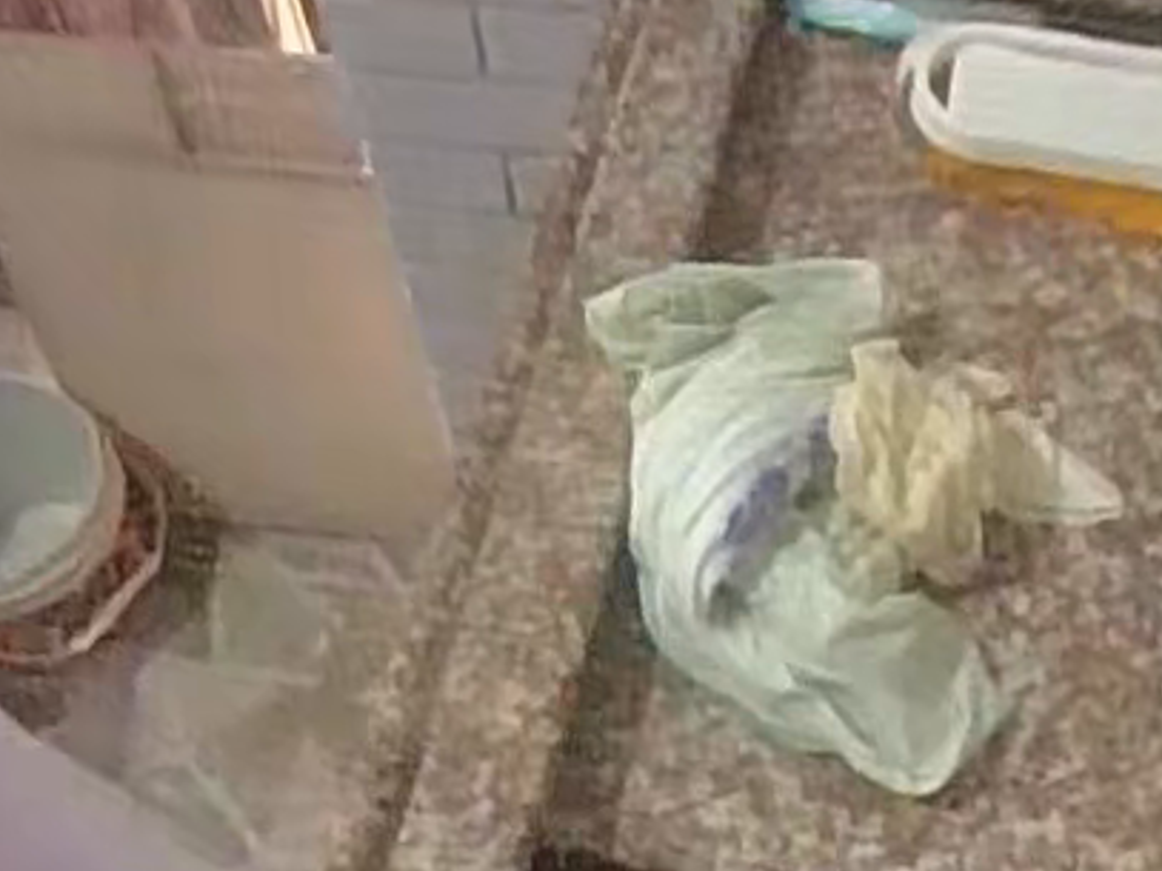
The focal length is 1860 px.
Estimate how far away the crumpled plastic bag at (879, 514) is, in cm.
64.4
